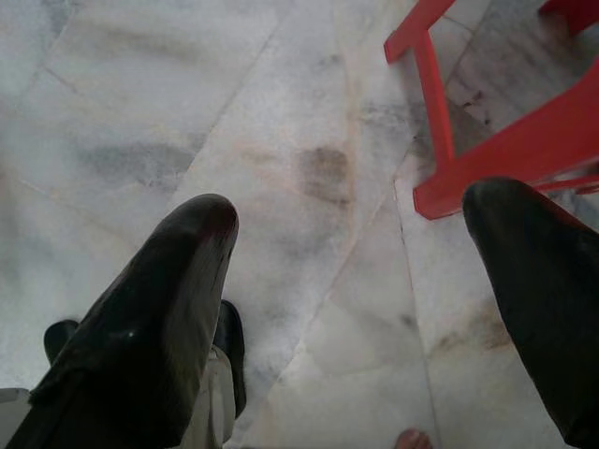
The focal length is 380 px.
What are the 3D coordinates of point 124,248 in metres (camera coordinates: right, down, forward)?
(-0.311, 0.052, 0.652)

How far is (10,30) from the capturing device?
25.58 inches

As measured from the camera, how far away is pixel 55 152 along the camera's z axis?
2.131 ft

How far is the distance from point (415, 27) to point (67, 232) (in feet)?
2.211

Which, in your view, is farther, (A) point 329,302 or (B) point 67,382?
(A) point 329,302

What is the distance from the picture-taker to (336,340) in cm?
67.0

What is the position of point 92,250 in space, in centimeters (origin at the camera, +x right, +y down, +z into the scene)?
(-36.6, 5.5, 65.0)

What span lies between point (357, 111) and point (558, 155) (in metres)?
0.366

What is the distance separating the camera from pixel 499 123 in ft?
2.304

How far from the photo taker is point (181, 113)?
26.03 inches

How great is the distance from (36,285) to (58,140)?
0.840ft

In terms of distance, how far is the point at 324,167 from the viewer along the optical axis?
678 mm

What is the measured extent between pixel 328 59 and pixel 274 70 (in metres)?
0.101

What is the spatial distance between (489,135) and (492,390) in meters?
0.473

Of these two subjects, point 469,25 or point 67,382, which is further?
point 469,25

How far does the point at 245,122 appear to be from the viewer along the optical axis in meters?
0.669

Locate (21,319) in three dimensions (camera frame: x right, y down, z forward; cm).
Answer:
(-48.6, 17.5, 64.1)

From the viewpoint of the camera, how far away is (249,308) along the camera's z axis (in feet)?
2.175

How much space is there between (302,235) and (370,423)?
35.9cm

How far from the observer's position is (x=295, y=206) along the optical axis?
0.672m

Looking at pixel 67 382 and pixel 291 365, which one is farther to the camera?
pixel 291 365
